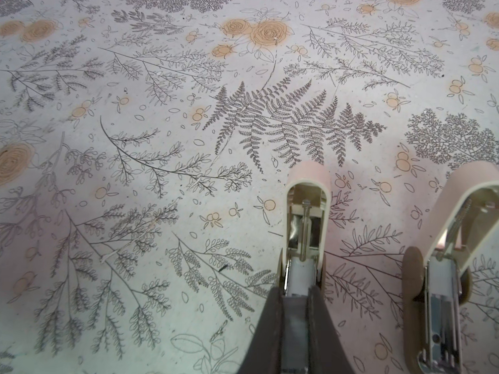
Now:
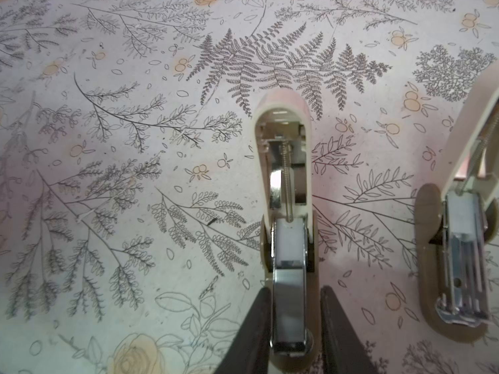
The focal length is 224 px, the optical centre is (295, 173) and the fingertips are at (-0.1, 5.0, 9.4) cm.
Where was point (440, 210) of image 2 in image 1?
[423, 272]
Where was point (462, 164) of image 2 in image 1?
[441, 237]
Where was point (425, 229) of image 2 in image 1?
[410, 285]
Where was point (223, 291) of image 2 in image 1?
[231, 335]
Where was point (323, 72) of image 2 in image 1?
[326, 128]
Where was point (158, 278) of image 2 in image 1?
[174, 320]
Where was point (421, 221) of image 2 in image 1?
[408, 276]
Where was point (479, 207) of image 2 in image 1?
[456, 273]
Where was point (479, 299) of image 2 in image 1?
[454, 356]
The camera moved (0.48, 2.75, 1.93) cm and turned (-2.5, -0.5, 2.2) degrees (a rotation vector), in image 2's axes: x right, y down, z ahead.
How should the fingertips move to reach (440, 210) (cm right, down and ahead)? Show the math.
In image 1: (423, 272)
Lens distortion: small, but non-square pixels can throw off triangulation
Estimated depth ≈ 10.4 cm
Right of the camera = (x − centre x) × depth / focal length = (440 − 295) × 10.4 / 224 = 6.7 cm
Down from the camera = (y − centre y) × depth / focal length = (210 − 173) × 10.4 / 224 = 1.7 cm
Offset = (right, down, depth) − fingertips = (6.7, 1.7, 10.4) − (-0.1, 5.0, 9.4) = (6.8, -3.3, 1.0) cm
Between the fingers? no
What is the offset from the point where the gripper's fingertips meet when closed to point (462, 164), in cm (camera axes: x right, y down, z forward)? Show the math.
In image 1: (441, 237)
Lens distortion: small, but non-square pixels can throw off triangulation
Estimated depth ≈ 9.6 cm
Right of the camera = (x − centre x) × depth / focal length = (462 − 295) × 9.6 / 224 = 7.2 cm
Down from the camera = (y − centre y) × depth / focal length = (164 − 173) × 9.6 / 224 = -0.4 cm
Offset = (right, down, depth) − fingertips = (7.2, -0.4, 9.6) − (-0.1, 5.0, 9.4) = (7.3, -5.4, 0.2) cm
Between the fingers? no
